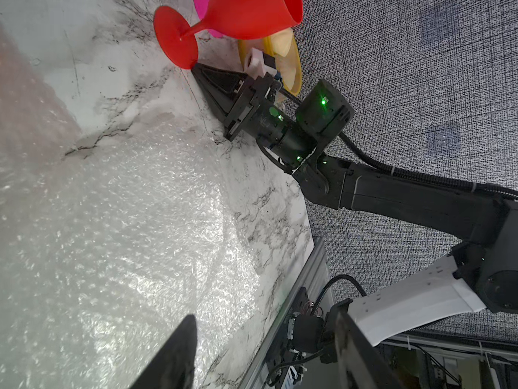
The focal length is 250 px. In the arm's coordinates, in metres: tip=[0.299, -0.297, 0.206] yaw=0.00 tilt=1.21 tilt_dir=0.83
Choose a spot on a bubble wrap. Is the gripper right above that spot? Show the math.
Bubble wrap: at (117, 252)
Spot straight below the gripper: (43, 296)
Error right in the image ≈ 0.050 m
Error up in the image ≈ 0.031 m
Image right, in the arm's axes = (cos(yaw), sin(yaw)) = (cos(0.00), sin(0.00)) = (1.000, 0.000)
Image up, in the arm's axes = (-sin(yaw), cos(yaw)) = (0.000, 1.000)
Move = error right × image right + error up × image up = 0.050 × (1.000, 0.000) + 0.031 × (0.000, 1.000) = (0.050, 0.031) m
Target = tip + move = (0.299, -0.297) + (0.050, 0.031) = (0.349, -0.266) m
Distance to move = √(0.050² + 0.031²) = 0.059 m
Lined up (within 0.02 m)? 0.059 ≥ 0.02, so no
